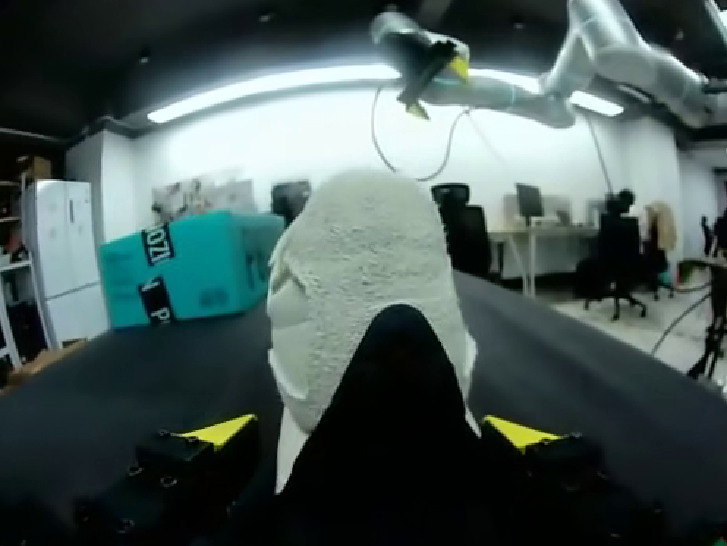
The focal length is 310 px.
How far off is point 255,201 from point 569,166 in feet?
12.418

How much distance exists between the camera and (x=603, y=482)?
4.2 cm

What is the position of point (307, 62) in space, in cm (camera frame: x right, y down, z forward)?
(-54.9, -204.7, 245.9)

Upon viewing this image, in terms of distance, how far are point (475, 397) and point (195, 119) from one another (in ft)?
13.069

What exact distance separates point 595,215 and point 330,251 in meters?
4.257

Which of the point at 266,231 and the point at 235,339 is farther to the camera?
the point at 266,231

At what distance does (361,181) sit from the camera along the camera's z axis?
8.9cm

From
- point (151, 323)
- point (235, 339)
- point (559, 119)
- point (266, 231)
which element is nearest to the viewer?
point (235, 339)

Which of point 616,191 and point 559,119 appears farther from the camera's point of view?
point 616,191

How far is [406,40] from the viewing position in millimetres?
379

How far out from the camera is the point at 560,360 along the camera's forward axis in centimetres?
18.7

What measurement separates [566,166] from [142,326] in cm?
435.1

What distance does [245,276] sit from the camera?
0.466 m

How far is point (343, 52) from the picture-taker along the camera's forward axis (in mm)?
2460

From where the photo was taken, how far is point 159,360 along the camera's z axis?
27.4 cm

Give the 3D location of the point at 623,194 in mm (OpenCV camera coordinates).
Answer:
(3093, -1046, 2662)

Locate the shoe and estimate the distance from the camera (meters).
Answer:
(364,281), 0.084 meters

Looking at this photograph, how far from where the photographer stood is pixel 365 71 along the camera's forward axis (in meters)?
2.650
